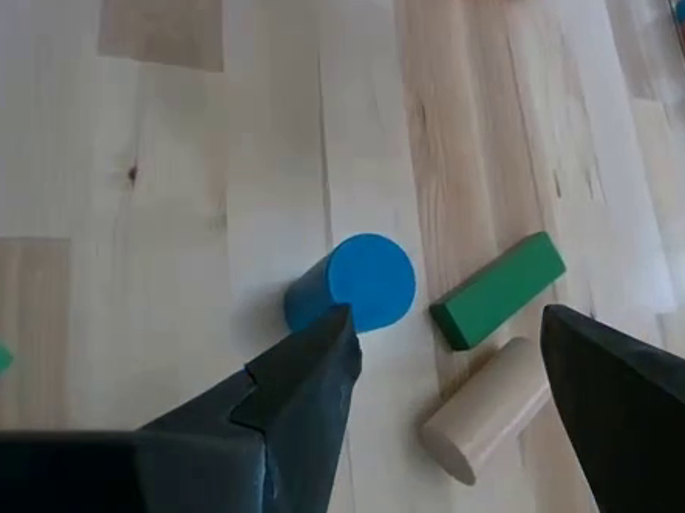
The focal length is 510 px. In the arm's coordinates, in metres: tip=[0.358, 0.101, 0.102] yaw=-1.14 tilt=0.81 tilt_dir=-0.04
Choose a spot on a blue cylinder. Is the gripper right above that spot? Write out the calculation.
Blue cylinder: at (356, 288)
Spot straight below the gripper: (323, 368)
Offset right in the picture ≈ -0.010 m (measured parallel to the ground, though from here the point appears right of the landing spot)
Offset up in the picture ≈ 0.018 m
Picture right, in the arm's axes = (cos(yaw), sin(yaw)) = (cos(-1.14), sin(-1.14)) = (0.418, -0.909)
Picture up, in the arm's axes = (-sin(yaw), cos(yaw)) = (0.909, 0.418)
Move = offset right × picture right + offset up × picture up = -0.010 × (0.418, -0.909) + 0.018 × (0.909, 0.418) = (0.012, 0.017) m
Goal = tip + move = (0.358, 0.101) + (0.012, 0.017) = (0.370, 0.118) m
Distance to move = √(0.012² + 0.017²) = 0.021 m
Lined up (within 0.02 m)? 0.021 ≥ 0.02, so no
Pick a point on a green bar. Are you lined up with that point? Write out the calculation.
Green bar: at (497, 288)
Spot straight below the gripper: (323, 368)
Offset right in the picture ≈ 0.076 m
Offset up in the picture ≈ 0.038 m
Picture right, in the arm's axes = (cos(yaw), sin(yaw)) = (cos(-1.14), sin(-1.14)) = (0.418, -0.909)
Picture up, in the arm's axes = (-sin(yaw), cos(yaw)) = (0.909, 0.418)
Move = offset right × picture right + offset up × picture up = 0.076 × (0.418, -0.909) + 0.038 × (0.909, 0.418) = (0.066, -0.053) m
Goal = tip + move = (0.358, 0.101) + (0.066, -0.053) = (0.424, 0.048) m
Distance to move = √(0.066² + (-0.053)²) = 0.085 m
Lined up (within 0.02 m)? 0.085 ≥ 0.02, so no
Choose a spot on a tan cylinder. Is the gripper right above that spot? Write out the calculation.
Tan cylinder: at (484, 408)
Spot straight below the gripper: (323, 368)
Offset right in the picture ≈ 0.061 m
Offset up in the picture ≈ -0.015 m
Picture right, in the arm's axes = (cos(yaw), sin(yaw)) = (cos(-1.14), sin(-1.14)) = (0.418, -0.909)
Picture up, in the arm's axes = (-sin(yaw), cos(yaw)) = (0.909, 0.418)
Move = offset right × picture right + offset up × picture up = 0.061 × (0.418, -0.909) + (-0.015) × (0.909, 0.418) = (0.012, -0.062) m
Goal = tip + move = (0.358, 0.101) + (0.012, -0.062) = (0.370, 0.039) m
Distance to move = √(0.012² + (-0.062)²) = 0.063 m
Lined up (within 0.02 m)? 0.063 ≥ 0.02, so no
